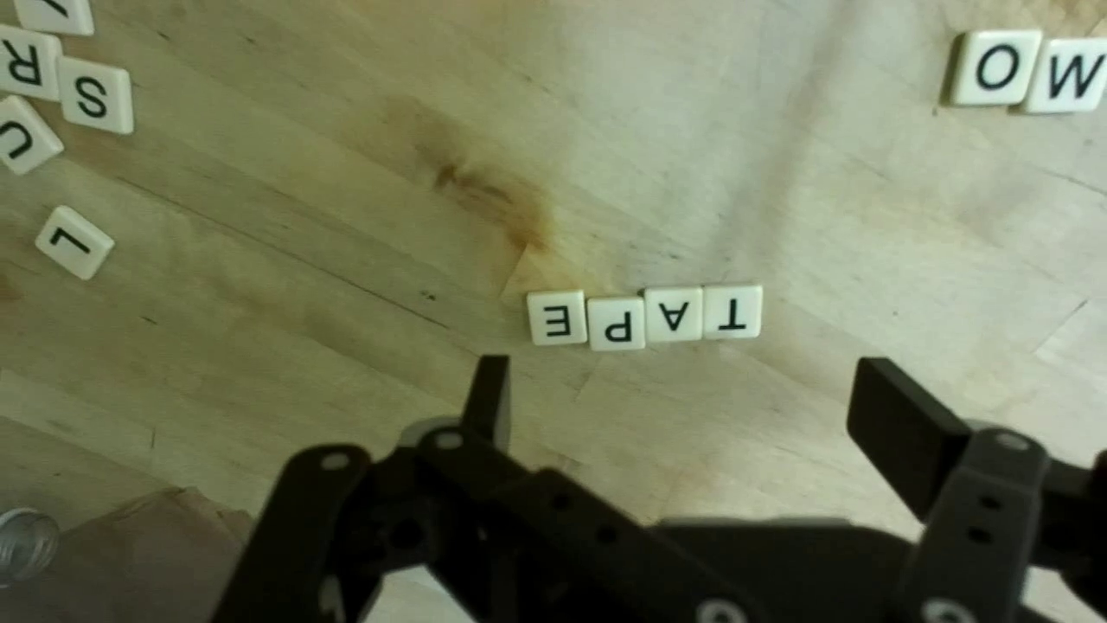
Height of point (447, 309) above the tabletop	0 mm.
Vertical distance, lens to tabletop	192 mm.
